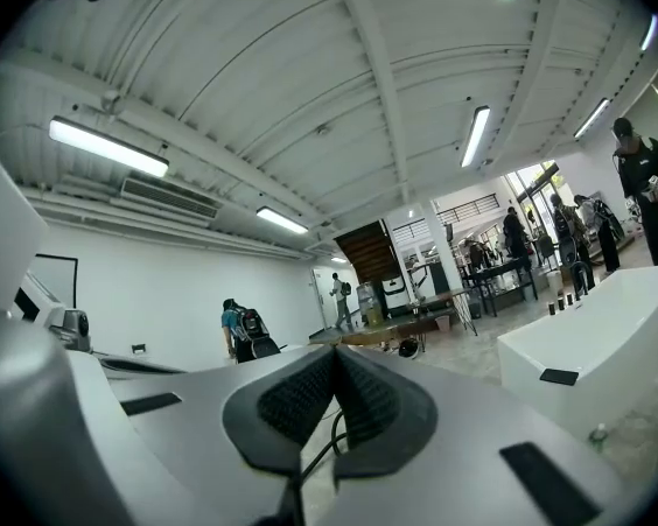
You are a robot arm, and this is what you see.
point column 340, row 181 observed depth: 8 feet
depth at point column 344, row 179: 8 feet
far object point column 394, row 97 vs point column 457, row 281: Point column 457, row 281
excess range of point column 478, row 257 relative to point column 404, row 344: 2 feet
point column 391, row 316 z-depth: 13 feet
